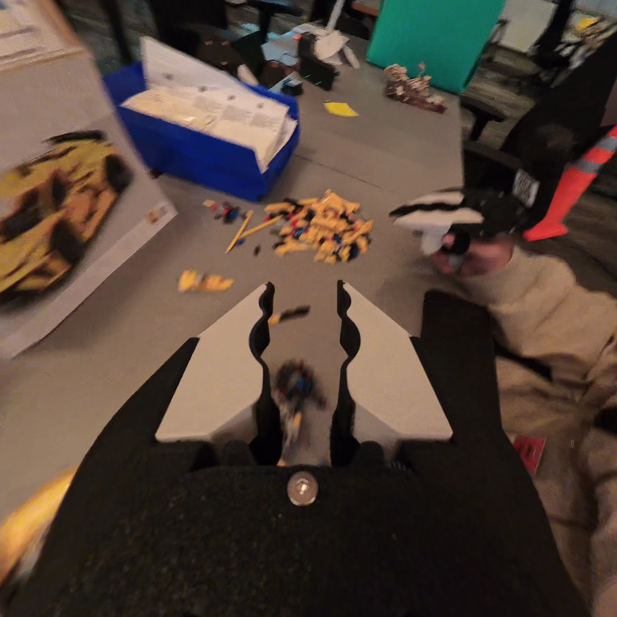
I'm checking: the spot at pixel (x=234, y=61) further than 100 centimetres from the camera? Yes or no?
No.
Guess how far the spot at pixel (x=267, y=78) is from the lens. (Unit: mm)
812 millimetres.
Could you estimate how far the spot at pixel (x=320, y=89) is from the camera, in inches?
31.4 inches.
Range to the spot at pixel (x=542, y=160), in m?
0.276 metres.
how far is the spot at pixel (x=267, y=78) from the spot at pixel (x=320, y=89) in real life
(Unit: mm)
171 millimetres.
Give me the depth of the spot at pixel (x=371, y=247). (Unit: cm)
45.1 centimetres.
